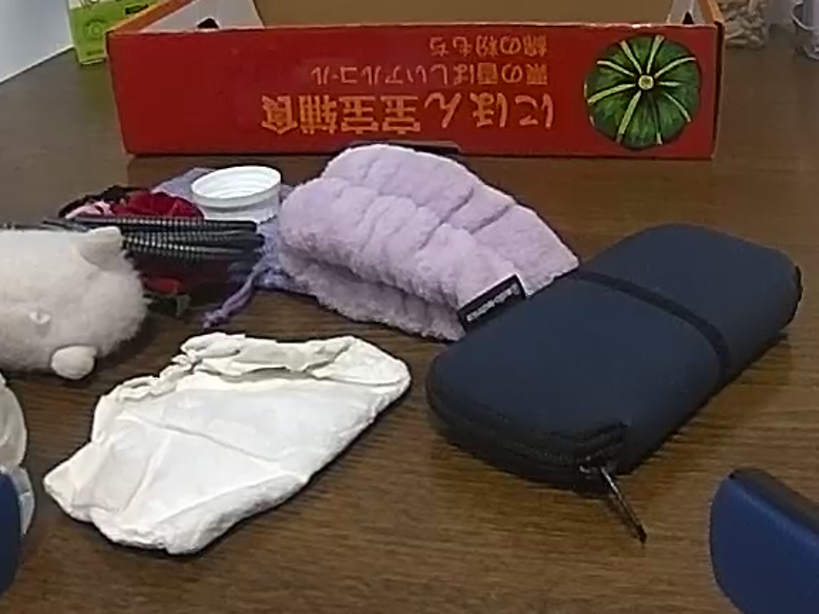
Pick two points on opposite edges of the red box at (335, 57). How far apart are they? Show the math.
Physical size ≈ 32.6 cm
Opposite edges: (108, 57), (720, 57)
Size in the image = 720 - 108 = 612 px
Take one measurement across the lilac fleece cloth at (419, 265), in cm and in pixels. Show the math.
Physical size ≈ 6.3 cm
Opposite edges: (400, 328), (451, 161)
Size in the image = √((451 - 400)² + (328 - 161)²) = 175 px
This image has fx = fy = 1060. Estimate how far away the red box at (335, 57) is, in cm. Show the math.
Depth = focal length · physical size / size in the image = 1060 · 32.6 / 612 = 56.5 cm
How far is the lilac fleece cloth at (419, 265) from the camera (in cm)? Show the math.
Depth = focal length · physical size / size in the image = 1060 · 6.3 / 175 = 38.2 cm
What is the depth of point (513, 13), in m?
0.740
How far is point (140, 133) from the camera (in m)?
0.588
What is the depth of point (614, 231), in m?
0.457
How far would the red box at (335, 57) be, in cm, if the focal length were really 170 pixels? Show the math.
Depth = focal length · physical size / size in the image = 170 · 32.6 / 612 = 9.1 cm
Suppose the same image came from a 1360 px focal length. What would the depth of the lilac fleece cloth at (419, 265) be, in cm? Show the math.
Depth = focal length · physical size / size in the image = 1360 · 6.3 / 175 = 49.0 cm
